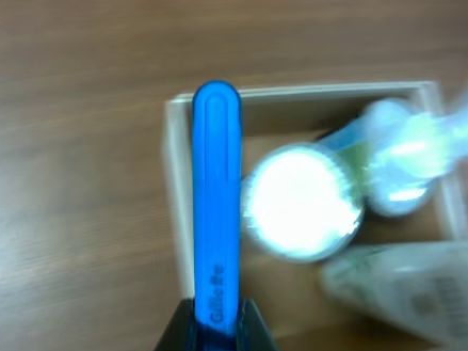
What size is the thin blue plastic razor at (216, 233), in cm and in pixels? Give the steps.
Real size ≈ 5.8 cm
Edge pixels: (216, 81), (216, 332)
Size in pixels = 332 - 81 = 251 px
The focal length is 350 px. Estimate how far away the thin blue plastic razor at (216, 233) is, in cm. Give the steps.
Distance = focal length * real size / size in pixels = 350 * 5.8 / 251 = 8.1 cm
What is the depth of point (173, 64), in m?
0.315
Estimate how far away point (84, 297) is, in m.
0.277
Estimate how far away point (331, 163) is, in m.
0.243
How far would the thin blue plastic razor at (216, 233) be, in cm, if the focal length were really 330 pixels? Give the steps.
Distance = focal length * real size / size in pixels = 330 * 5.8 / 251 = 7.6 cm
